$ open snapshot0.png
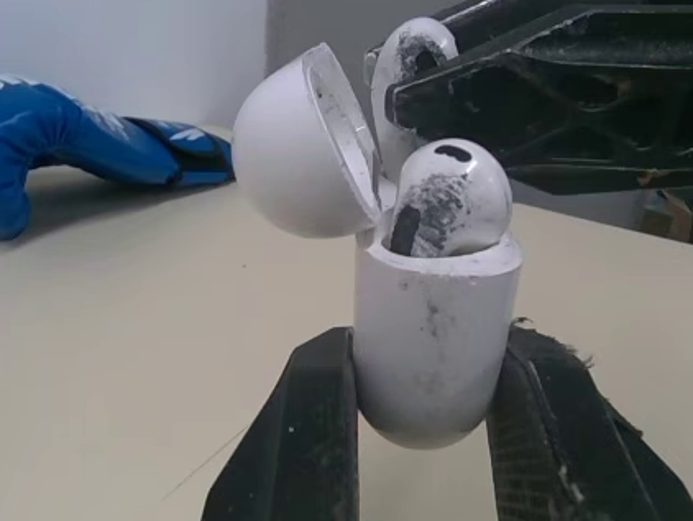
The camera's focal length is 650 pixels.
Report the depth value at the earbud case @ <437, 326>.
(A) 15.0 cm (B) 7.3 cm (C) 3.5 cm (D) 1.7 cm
B
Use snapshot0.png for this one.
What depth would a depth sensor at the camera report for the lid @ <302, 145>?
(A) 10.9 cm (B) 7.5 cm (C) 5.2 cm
B
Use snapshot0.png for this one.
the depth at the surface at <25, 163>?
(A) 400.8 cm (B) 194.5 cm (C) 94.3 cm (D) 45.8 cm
D
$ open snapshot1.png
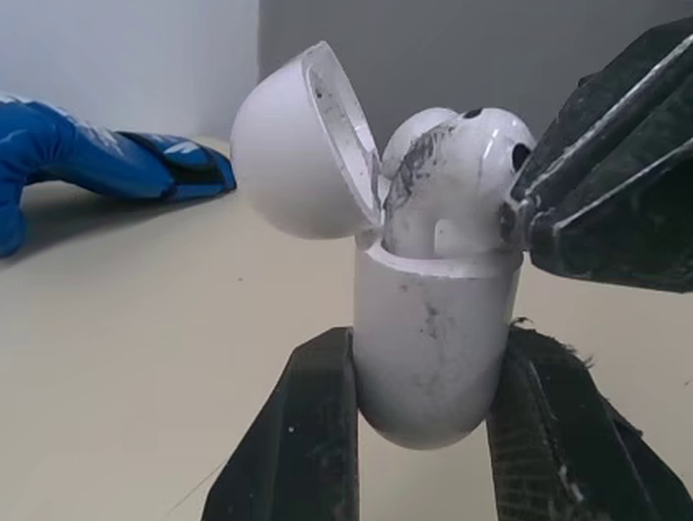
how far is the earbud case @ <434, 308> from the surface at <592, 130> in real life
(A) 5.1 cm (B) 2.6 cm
B
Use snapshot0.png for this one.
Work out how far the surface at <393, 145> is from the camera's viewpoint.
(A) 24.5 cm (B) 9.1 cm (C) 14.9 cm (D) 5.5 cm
B
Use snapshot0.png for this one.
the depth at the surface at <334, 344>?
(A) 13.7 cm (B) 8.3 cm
B
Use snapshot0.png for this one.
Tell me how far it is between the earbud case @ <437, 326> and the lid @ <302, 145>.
2.6 cm
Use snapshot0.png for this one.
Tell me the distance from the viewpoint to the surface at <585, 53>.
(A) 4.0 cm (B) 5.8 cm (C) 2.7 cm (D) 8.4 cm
D
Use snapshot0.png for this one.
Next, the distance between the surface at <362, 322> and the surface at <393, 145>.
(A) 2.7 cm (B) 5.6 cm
A
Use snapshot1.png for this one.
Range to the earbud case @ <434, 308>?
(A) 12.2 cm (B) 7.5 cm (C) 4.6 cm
B
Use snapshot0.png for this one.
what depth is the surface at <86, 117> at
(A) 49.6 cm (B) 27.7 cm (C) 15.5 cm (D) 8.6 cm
A
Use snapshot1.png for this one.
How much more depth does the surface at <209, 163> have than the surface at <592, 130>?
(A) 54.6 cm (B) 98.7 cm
A
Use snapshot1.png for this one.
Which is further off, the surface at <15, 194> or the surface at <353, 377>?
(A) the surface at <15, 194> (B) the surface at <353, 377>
A
